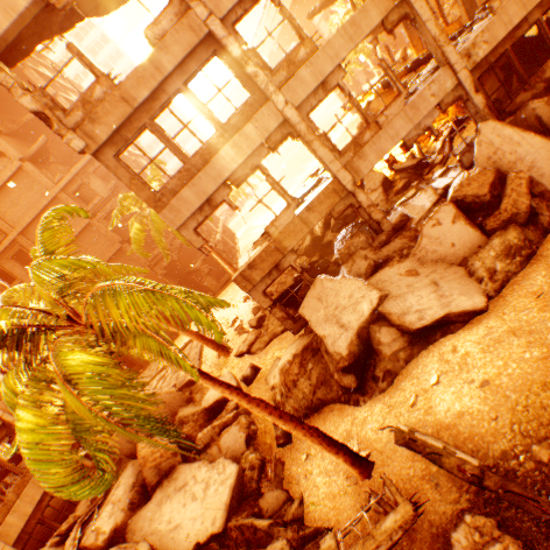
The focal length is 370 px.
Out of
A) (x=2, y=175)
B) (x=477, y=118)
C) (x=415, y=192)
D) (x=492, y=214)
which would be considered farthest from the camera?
(x=2, y=175)

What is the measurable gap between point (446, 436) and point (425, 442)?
1075 millimetres

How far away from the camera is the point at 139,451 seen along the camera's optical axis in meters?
13.5

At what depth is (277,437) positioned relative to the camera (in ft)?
38.6

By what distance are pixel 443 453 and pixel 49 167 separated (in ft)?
129

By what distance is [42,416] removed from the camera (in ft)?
24.2

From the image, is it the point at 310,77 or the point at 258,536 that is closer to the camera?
the point at 258,536

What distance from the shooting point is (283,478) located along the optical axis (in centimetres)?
1101

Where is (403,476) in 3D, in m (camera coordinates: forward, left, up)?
(7.48, -2.71, -4.21)

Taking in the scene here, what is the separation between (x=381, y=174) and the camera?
669 inches

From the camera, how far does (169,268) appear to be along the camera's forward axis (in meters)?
38.7

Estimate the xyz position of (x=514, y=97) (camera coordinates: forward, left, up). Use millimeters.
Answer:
(12471, -8470, 6254)

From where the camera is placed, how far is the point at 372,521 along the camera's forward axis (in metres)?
7.58

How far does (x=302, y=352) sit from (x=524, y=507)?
780 cm

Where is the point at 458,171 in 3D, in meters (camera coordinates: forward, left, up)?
(12.60, -6.50, 3.62)

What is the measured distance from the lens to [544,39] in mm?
11769

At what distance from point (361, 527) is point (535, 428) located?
418 centimetres

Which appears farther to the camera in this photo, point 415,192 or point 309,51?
point 415,192

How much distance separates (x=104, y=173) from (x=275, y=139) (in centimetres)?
3411

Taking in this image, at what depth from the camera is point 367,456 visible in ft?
27.7

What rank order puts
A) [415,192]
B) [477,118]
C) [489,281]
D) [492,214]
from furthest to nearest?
[415,192], [477,118], [492,214], [489,281]

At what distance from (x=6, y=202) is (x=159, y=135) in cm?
2801

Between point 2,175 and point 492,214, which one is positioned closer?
point 492,214
